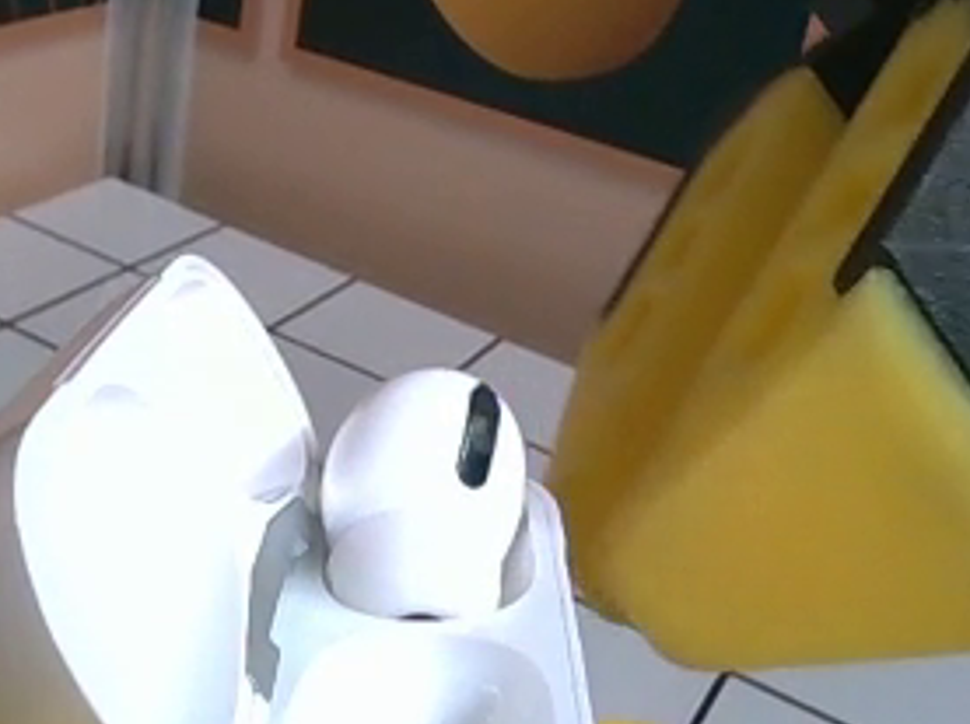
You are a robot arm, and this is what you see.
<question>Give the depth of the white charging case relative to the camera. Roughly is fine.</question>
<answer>7 centimetres</answer>
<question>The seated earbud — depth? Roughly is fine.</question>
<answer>10 centimetres</answer>
